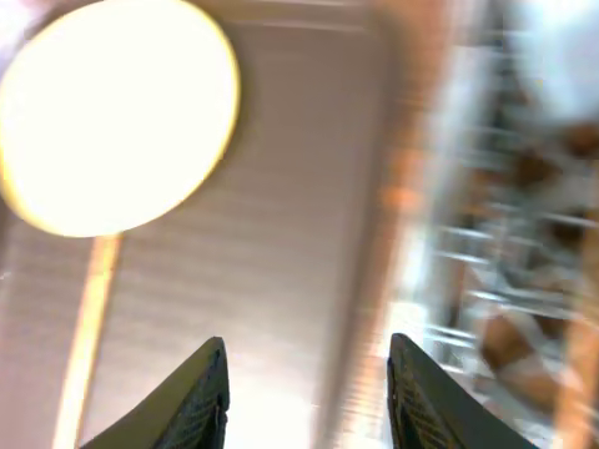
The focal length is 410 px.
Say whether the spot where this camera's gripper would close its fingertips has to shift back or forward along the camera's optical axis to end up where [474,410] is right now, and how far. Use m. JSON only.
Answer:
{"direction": "back", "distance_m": 0.034}

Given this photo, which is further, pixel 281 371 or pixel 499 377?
pixel 281 371

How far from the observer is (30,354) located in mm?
306

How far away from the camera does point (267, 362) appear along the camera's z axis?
27.2 centimetres

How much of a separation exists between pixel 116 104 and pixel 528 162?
0.978 feet

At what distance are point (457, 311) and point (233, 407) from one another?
0.159 meters

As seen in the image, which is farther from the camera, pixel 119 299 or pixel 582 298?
pixel 119 299

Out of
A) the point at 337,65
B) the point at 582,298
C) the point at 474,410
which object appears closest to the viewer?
the point at 474,410

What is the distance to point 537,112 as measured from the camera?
249mm

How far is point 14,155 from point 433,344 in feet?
1.144

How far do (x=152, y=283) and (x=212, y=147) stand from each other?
0.356ft

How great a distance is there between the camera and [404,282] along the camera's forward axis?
0.261 meters

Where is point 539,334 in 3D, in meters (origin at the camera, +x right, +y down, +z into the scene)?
(0.141, 0.065, 0.237)

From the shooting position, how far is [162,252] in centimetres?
29.7

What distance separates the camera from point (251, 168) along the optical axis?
0.291 meters

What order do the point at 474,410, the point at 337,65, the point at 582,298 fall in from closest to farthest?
1. the point at 474,410
2. the point at 582,298
3. the point at 337,65

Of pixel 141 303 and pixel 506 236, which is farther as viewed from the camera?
pixel 141 303

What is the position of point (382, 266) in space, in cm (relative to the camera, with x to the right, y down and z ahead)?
(5.5, 2.7, 26.7)

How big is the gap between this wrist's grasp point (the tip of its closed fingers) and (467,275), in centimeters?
18.5

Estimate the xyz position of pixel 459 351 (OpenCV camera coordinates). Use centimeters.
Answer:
(9.6, 7.6, 24.2)

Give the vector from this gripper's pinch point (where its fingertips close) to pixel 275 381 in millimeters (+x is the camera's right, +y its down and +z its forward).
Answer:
(-16, 70, 175)

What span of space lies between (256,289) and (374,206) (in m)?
0.099

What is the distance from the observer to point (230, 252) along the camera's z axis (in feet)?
0.942

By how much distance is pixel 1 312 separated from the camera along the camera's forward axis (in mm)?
315

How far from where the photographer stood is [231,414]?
0.893 feet

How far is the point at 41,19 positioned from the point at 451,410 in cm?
41.0

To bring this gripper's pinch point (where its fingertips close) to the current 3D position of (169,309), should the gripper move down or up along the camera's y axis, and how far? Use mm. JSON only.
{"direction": "down", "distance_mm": 27}
